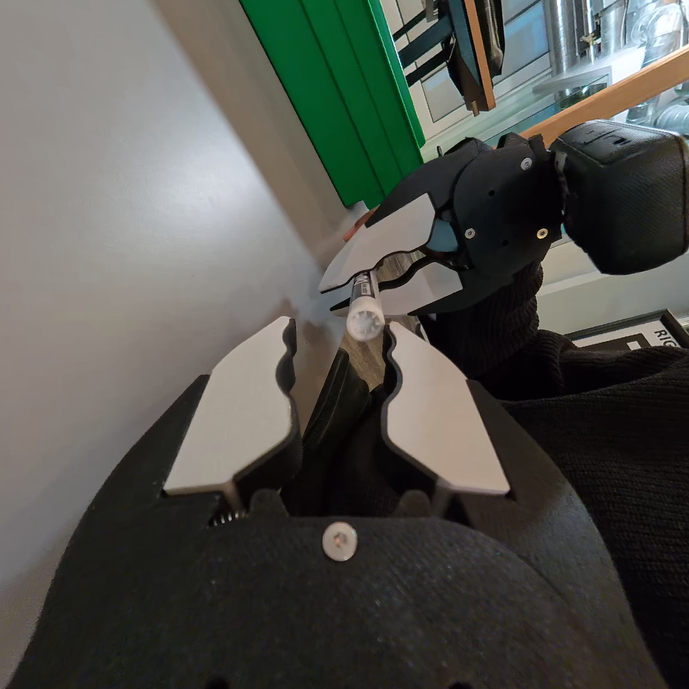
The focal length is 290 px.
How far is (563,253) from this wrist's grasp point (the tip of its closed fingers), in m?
4.087

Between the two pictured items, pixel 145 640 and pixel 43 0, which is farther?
pixel 43 0

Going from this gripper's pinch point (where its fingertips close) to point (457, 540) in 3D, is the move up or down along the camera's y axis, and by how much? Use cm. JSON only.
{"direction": "down", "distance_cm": 4.3}

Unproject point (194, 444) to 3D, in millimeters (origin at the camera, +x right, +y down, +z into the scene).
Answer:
(-37, 25, 71)

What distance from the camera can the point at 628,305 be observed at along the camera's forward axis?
8.611 feet

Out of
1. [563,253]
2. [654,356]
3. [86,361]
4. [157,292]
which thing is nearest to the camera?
[86,361]

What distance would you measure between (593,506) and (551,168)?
23.2 centimetres

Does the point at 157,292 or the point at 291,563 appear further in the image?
the point at 157,292

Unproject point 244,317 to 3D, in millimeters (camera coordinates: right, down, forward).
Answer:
(-58, -16, 169)

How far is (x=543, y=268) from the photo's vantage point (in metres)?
3.255

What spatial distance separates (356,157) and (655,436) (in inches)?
14.52

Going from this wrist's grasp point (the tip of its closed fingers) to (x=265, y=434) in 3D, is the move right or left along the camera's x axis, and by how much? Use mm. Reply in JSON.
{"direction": "left", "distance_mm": 19}

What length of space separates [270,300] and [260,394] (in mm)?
118

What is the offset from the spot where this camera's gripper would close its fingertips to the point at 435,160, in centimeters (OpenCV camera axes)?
(5.3, -9.5, 1.8)

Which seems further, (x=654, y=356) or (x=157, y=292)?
(x=654, y=356)

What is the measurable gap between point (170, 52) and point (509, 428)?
0.866ft

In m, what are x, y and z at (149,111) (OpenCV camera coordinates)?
(-0.100, -0.120, 0.149)

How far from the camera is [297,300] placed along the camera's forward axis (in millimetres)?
219

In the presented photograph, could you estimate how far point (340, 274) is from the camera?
195mm

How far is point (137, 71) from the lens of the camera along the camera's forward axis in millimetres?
149

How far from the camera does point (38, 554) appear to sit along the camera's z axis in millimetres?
80

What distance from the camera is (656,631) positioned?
16.5 cm

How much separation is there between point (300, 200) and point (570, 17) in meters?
6.134

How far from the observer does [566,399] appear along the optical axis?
0.861 ft

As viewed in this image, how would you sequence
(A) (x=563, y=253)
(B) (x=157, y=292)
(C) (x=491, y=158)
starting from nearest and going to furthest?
(B) (x=157, y=292) → (C) (x=491, y=158) → (A) (x=563, y=253)

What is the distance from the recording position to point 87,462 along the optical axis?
3.68 inches
